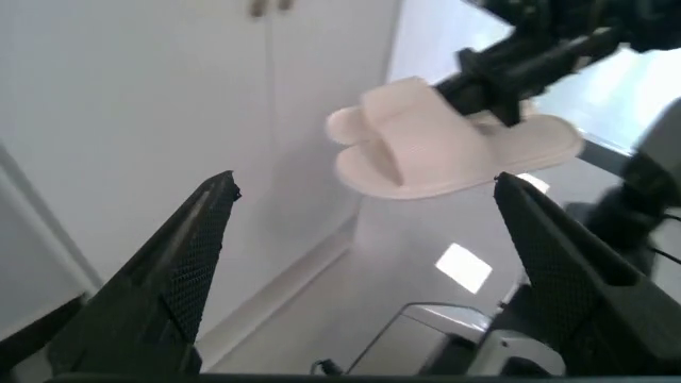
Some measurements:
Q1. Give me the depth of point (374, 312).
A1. about 78.9 centimetres

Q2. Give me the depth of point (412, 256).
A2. about 90.9 centimetres

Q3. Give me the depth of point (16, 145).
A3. about 24.1 centimetres

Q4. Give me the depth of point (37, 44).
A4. about 22.7 centimetres

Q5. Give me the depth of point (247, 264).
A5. about 57.5 centimetres

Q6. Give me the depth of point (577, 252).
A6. about 8.7 centimetres

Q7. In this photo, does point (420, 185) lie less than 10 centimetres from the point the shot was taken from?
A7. no

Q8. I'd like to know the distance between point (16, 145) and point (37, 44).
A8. about 7.2 centimetres

